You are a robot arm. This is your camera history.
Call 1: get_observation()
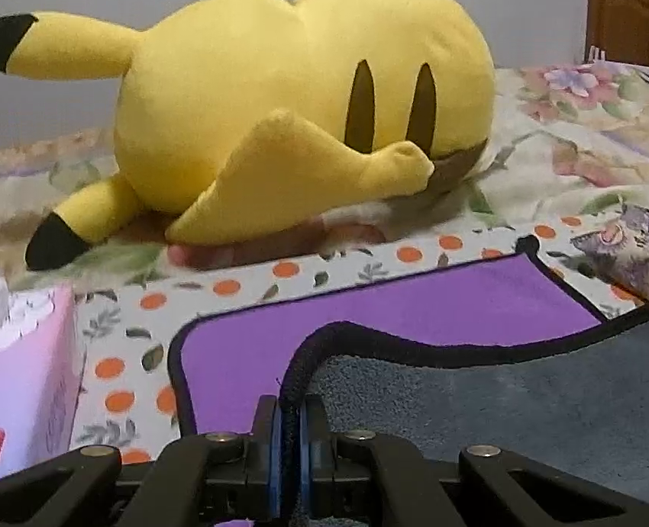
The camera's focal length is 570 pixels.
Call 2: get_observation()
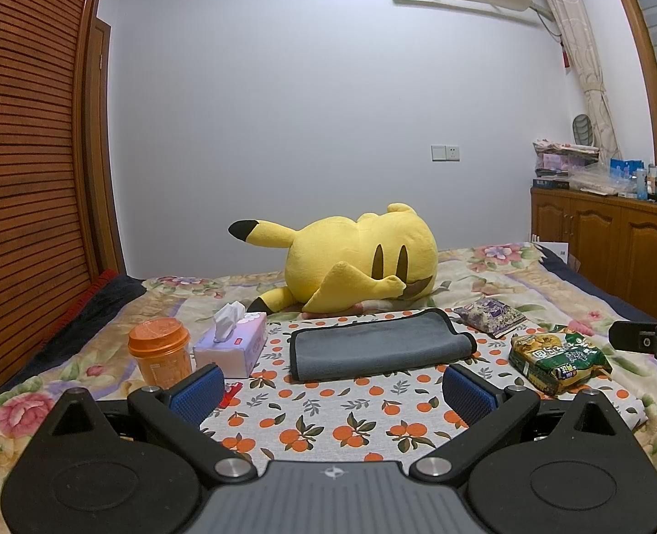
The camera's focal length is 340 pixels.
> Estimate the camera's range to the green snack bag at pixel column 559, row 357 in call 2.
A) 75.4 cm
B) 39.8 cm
B
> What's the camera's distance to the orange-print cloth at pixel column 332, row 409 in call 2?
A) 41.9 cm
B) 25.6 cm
A
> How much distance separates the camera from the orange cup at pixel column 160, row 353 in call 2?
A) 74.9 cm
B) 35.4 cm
B
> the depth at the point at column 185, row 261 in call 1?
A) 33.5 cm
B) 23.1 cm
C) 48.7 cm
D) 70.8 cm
C
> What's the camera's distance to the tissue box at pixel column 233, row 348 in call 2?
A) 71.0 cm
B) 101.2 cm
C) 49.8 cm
C
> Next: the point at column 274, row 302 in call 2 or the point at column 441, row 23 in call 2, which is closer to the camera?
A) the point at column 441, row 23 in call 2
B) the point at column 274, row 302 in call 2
B
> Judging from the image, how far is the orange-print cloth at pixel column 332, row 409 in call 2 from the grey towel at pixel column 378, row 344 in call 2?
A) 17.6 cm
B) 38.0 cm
A
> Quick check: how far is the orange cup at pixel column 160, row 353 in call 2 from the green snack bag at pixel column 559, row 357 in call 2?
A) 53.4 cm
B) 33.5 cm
A
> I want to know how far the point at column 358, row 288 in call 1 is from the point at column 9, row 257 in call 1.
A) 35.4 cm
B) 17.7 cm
A
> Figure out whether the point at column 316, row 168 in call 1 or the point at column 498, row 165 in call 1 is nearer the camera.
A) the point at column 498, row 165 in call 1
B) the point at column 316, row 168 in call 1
B
